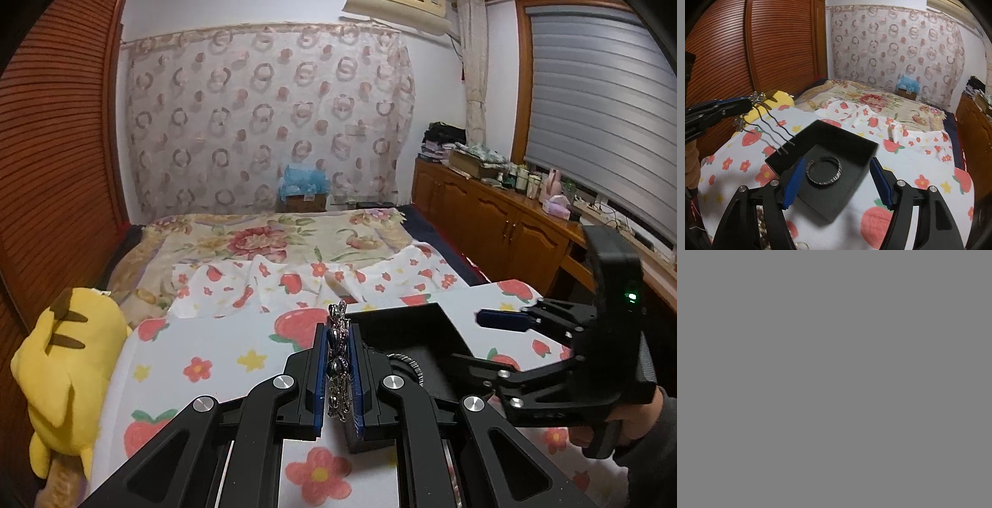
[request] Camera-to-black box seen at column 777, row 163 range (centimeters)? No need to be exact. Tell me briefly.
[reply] 17 cm from the camera.
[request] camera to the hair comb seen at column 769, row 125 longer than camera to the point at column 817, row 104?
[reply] no
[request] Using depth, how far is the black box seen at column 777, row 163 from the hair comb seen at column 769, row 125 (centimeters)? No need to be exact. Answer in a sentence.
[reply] That's roughly 20 cm.
